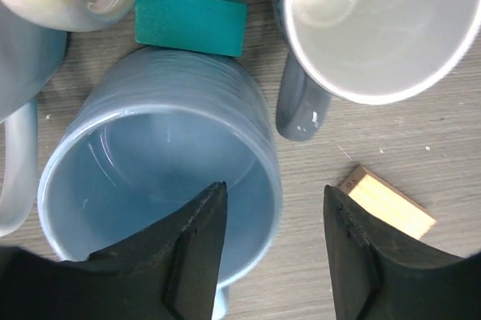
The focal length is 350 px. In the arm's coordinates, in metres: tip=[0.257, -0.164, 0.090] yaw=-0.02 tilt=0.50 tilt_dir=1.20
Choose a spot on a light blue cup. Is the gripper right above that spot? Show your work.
Light blue cup: pixel (169, 133)
Going straight down, the gripper lands at: (273, 191)
Error right in the picture ≈ -0.050 m
Error up in the picture ≈ 0.003 m
Picture right, in the arm's axes = (cos(yaw), sin(yaw)) = (cos(-0.02), sin(-0.02)) = (1.000, -0.020)
Picture up, in the arm's axes = (-sin(yaw), cos(yaw)) = (0.020, 1.000)
Move = error right * picture right + error up * picture up = -0.050 * (1.000, -0.020) + 0.003 * (0.020, 1.000) = (-0.050, 0.004) m
Target = tip + move = (0.257, -0.164) + (-0.050, 0.004) = (0.207, -0.160) m
Length of the move = sqrt((-0.050)^2 + 0.004^2) = 0.050 m
Lined up (within 0.02 m)? 0.050 >= 0.02, so no
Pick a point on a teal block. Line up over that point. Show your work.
Teal block: pixel (185, 21)
Going straight down, the gripper lands at: (273, 191)
Error right in the picture ≈ -0.033 m
Error up in the picture ≈ 0.065 m
Picture right, in the arm's axes = (cos(yaw), sin(yaw)) = (cos(-0.02), sin(-0.02)) = (1.000, -0.020)
Picture up, in the arm's axes = (-sin(yaw), cos(yaw)) = (0.020, 1.000)
Move = error right * picture right + error up * picture up = -0.033 * (1.000, -0.020) + 0.065 * (0.020, 1.000) = (-0.032, 0.066) m
Target = tip + move = (0.257, -0.164) + (-0.032, 0.066) = (0.225, -0.098) m
Length of the move = sqrt((-0.032)^2 + 0.066^2) = 0.073 m
Already lined up (within 0.02 m)? 0.073 >= 0.02, so no
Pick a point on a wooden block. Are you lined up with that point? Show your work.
Wooden block: pixel (381, 199)
Going straight down, the gripper lands at: (273, 191)
Error right in the picture ≈ 0.085 m
Error up in the picture ≈ -0.050 m
Picture right, in the arm's axes = (cos(yaw), sin(yaw)) = (cos(-0.02), sin(-0.02)) = (1.000, -0.020)
Picture up, in the arm's axes = (-sin(yaw), cos(yaw)) = (0.020, 1.000)
Move = error right * picture right + error up * picture up = 0.085 * (1.000, -0.020) + (-0.050) * (0.020, 1.000) = (0.084, -0.052) m
Target = tip + move = (0.257, -0.164) + (0.084, -0.052) = (0.341, -0.216) m
Length of the move = sqrt(0.084^2 + (-0.052)^2) = 0.099 m
Lined up (within 0.02 m)? 0.099 >= 0.02, so no
